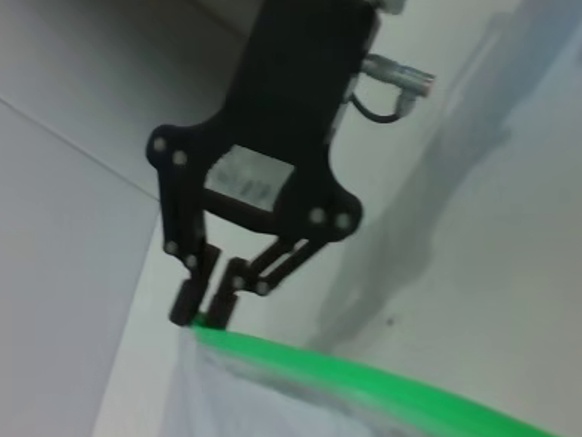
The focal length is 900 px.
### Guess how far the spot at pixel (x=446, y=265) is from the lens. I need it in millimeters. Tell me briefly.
The spot at pixel (x=446, y=265) has a depth from the camera of 365 mm.

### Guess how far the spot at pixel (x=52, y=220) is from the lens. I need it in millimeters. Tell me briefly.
The spot at pixel (x=52, y=220) has a depth from the camera of 723 mm.

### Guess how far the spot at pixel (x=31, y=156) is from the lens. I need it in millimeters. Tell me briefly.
The spot at pixel (x=31, y=156) has a depth from the camera of 750 mm.

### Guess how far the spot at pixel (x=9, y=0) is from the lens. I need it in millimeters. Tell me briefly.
The spot at pixel (x=9, y=0) has a depth from the camera of 859 mm.

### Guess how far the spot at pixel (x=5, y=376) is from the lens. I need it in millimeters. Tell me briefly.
The spot at pixel (x=5, y=376) has a depth from the camera of 605 mm.

